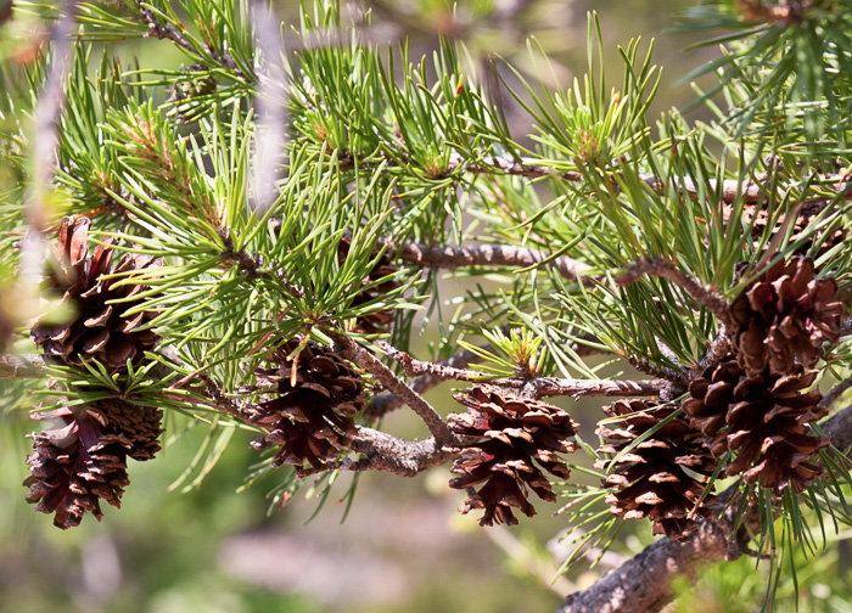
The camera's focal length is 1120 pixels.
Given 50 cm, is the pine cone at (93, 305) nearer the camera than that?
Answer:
yes
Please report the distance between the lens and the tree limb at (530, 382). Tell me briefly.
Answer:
It's 40.2 cm away.
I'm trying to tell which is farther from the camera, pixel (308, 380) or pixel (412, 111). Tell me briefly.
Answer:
Pixel (412, 111) is further.
